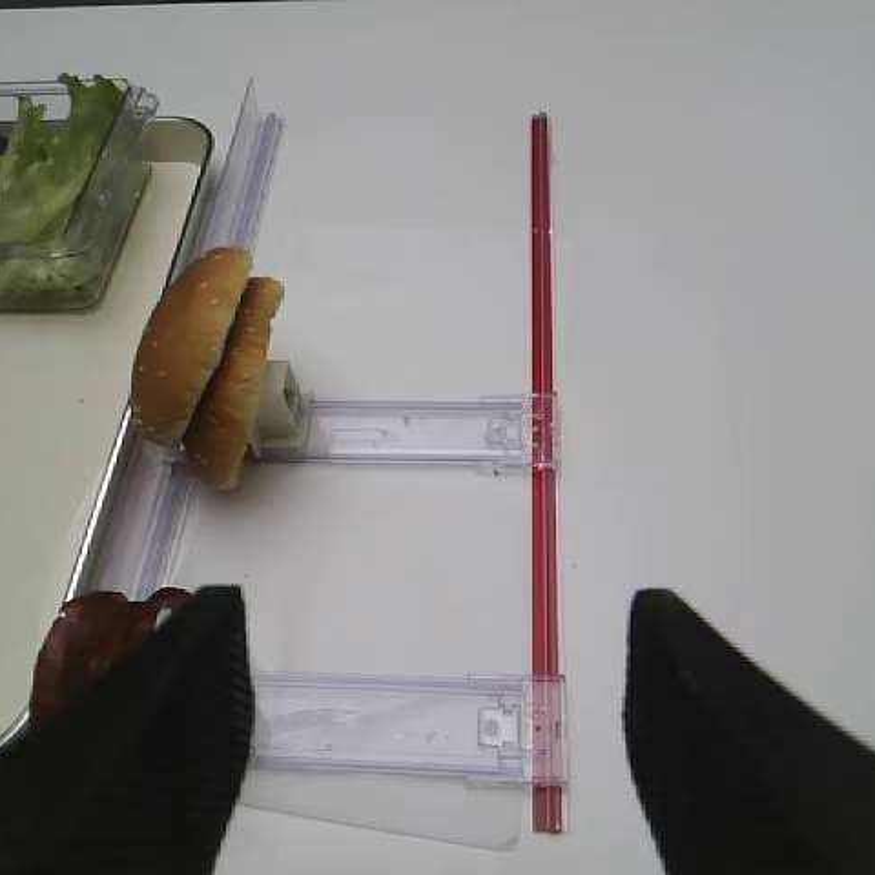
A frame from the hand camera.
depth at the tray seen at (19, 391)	0.434 m
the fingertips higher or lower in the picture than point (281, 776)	higher
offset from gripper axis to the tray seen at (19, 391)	0.201 m left, then 0.077 m down
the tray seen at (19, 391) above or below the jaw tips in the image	above
